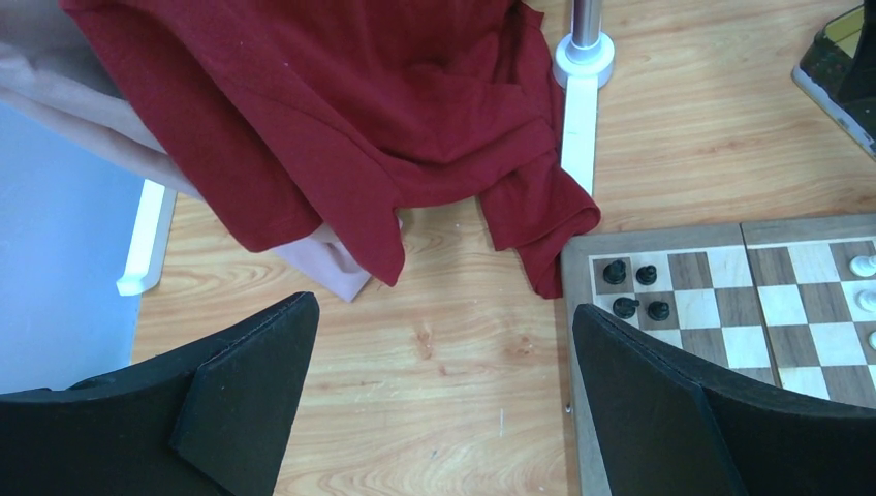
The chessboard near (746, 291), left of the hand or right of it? right
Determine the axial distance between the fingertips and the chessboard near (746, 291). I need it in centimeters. 12
